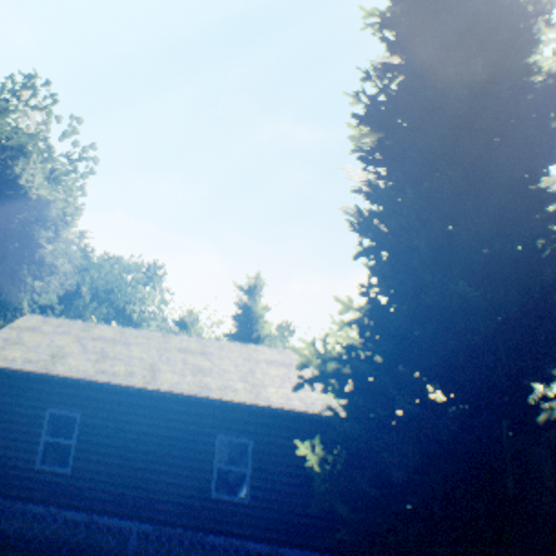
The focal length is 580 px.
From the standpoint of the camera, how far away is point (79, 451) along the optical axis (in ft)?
56.3

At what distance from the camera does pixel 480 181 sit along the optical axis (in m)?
14.8

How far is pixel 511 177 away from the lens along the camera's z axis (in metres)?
13.9

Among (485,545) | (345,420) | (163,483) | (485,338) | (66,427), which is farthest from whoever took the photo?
(66,427)

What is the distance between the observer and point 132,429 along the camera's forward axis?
17502 mm

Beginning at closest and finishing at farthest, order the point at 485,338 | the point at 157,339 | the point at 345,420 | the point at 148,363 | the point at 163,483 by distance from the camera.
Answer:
the point at 485,338
the point at 345,420
the point at 163,483
the point at 148,363
the point at 157,339

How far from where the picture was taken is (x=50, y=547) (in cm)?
1732

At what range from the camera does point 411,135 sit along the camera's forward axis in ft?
52.0

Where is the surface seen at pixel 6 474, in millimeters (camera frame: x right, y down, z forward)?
(-7779, 5511, 16746)

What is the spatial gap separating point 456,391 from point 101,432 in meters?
9.56

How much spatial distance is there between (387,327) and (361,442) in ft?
11.6

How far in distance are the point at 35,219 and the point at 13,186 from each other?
2.31 meters

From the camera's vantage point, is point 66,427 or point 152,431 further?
point 66,427

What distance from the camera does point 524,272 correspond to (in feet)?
44.4

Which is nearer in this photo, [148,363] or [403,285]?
[403,285]

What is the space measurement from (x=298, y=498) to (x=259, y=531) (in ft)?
4.40

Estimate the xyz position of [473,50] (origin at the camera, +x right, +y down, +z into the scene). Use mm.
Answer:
(5291, -6399, 16583)

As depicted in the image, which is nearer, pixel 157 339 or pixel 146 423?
pixel 146 423

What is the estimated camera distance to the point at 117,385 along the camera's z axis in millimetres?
16502

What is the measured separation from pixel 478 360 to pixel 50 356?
38.2 feet

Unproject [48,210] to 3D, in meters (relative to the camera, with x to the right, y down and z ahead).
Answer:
(-12.91, -3.74, 31.01)

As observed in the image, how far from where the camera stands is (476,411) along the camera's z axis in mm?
15498

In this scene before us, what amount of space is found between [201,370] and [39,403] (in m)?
4.99
